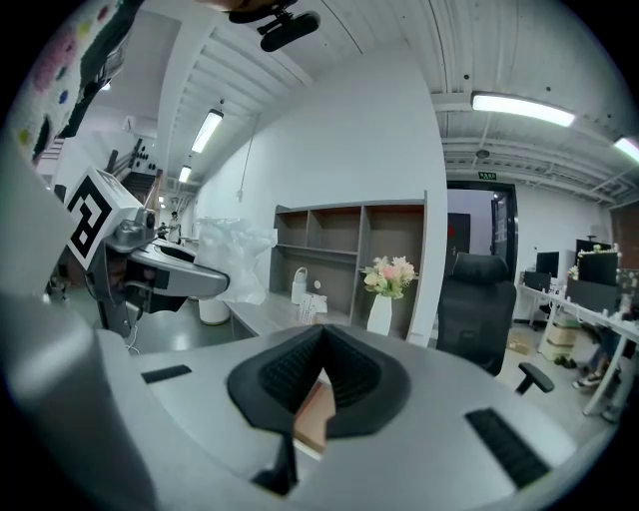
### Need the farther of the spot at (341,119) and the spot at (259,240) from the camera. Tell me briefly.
I'd go with the spot at (341,119).

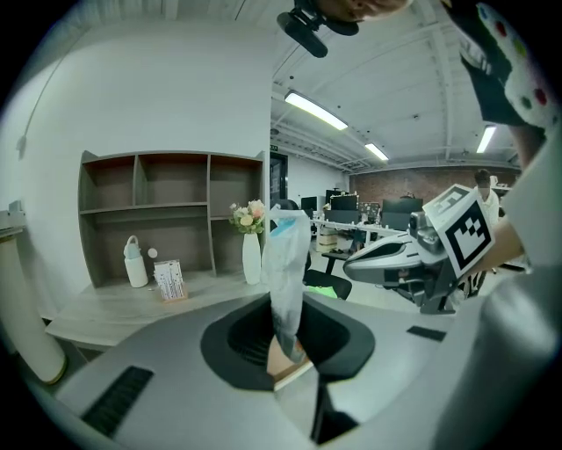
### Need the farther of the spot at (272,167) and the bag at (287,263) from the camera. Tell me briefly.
I'd go with the spot at (272,167).

